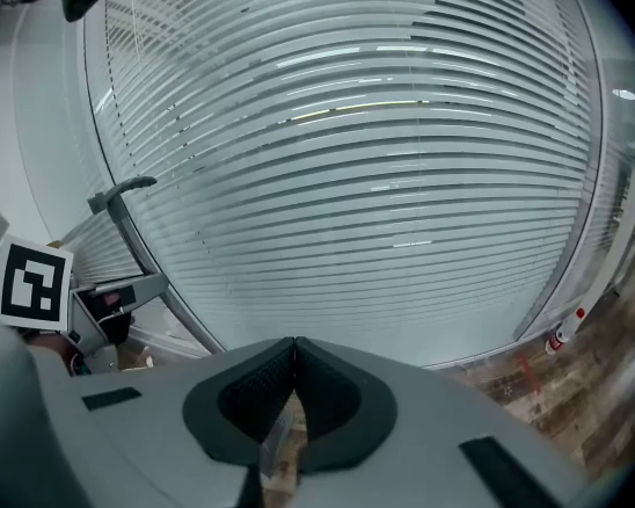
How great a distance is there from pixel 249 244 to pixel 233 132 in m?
0.175

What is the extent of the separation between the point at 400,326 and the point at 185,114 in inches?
22.99

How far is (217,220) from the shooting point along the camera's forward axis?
265 millimetres

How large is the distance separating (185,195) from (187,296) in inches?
11.29

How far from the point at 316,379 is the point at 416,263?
279 millimetres

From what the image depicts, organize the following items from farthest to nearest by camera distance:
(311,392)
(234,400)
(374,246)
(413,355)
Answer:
(413,355) > (374,246) > (311,392) > (234,400)

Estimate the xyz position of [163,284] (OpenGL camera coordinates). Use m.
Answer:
(-0.186, -0.038, -0.165)

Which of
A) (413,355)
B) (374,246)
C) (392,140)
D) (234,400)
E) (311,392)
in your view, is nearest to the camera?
(234,400)

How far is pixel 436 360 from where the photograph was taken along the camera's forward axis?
20.18 inches

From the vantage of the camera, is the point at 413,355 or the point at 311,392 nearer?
the point at 311,392

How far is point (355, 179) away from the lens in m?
0.223

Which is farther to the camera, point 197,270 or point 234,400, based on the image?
point 197,270

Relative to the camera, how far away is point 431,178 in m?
0.216

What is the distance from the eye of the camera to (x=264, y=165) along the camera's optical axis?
21.6 centimetres

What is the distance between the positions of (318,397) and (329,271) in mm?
238

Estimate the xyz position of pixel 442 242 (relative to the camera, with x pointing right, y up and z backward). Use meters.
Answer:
(0.212, 0.019, -0.270)

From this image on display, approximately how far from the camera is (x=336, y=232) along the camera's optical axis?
0.268m

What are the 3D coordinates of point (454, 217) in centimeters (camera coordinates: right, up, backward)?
(22.1, 5.8, -24.4)

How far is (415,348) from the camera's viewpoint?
0.460 m

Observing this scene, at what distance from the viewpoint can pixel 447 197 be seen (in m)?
0.230

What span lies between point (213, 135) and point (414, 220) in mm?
315

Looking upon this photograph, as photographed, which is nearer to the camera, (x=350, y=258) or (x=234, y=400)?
(x=234, y=400)

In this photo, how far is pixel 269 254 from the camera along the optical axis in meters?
0.298
